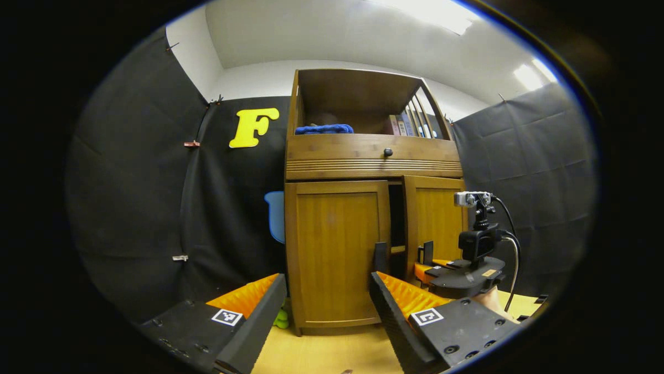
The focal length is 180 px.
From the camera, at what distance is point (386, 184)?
474mm

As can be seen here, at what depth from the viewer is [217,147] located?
0.86 meters

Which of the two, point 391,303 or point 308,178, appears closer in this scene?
point 391,303

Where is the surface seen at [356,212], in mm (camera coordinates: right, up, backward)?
(64, -76, -458)

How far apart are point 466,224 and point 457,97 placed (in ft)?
7.79

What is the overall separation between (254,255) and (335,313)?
57.7 cm

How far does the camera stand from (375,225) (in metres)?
0.45

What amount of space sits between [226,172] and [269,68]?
1295 mm

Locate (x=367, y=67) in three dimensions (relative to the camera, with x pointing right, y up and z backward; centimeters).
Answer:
(41.8, 154.3, -156.5)

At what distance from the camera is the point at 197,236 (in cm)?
70.1

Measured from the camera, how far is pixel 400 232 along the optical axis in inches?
18.21

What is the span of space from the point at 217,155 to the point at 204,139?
0.18 m

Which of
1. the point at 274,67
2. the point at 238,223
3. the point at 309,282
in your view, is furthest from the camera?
the point at 274,67

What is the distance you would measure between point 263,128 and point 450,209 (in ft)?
3.44

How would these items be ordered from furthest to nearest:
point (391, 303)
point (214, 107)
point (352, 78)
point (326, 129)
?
1. point (214, 107)
2. point (352, 78)
3. point (326, 129)
4. point (391, 303)

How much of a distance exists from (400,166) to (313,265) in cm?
39.6

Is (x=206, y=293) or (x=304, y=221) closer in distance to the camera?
(x=304, y=221)

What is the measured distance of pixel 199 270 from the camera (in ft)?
2.11

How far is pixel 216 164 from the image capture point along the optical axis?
838 millimetres

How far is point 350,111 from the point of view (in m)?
0.93

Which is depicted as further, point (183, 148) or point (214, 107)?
point (214, 107)

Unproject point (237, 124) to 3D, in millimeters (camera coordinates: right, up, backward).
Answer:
(-592, 451, -943)

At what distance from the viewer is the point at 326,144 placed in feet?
1.64
